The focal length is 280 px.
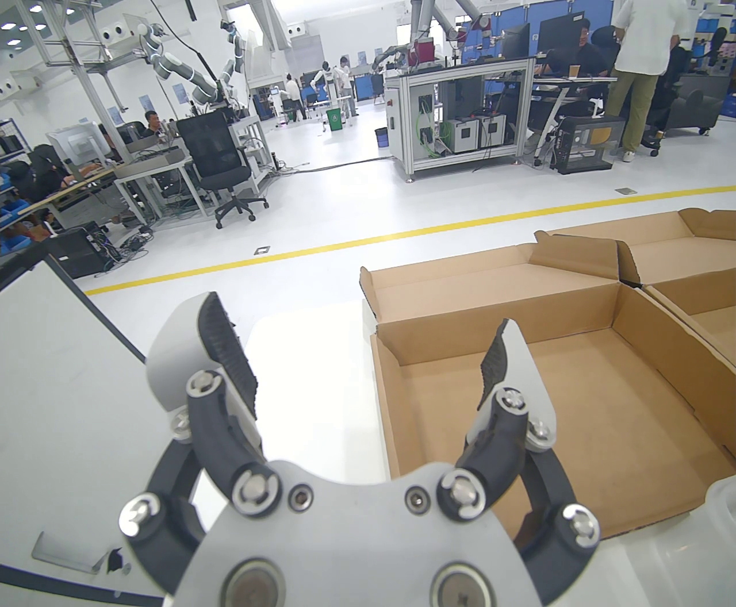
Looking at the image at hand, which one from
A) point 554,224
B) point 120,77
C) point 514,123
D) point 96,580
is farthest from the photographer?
point 120,77

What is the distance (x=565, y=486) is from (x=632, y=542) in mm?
251

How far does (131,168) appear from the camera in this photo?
121.52 inches

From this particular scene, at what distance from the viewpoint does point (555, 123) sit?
271.0cm

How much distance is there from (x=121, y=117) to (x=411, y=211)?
479.9 cm

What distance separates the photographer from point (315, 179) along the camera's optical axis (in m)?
3.657

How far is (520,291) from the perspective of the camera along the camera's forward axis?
1.168 feet

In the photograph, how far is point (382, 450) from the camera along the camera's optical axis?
29.8 centimetres

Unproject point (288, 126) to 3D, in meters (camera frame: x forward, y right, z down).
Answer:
(5.960, -1.544, -4.017)

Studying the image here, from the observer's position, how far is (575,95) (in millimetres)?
2507

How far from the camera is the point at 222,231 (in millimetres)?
2908

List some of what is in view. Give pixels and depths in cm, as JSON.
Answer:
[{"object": "cardboard box", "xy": [576, 414], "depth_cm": 27.6}]

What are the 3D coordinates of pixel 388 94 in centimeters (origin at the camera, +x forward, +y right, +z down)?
(288.7, 32.8, -230.1)

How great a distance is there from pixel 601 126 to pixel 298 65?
5.845 meters

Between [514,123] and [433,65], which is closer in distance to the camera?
[433,65]

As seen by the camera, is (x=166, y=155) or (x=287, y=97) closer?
(x=166, y=155)

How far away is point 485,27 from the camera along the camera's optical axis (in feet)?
8.274

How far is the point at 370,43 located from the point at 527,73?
405.1 cm
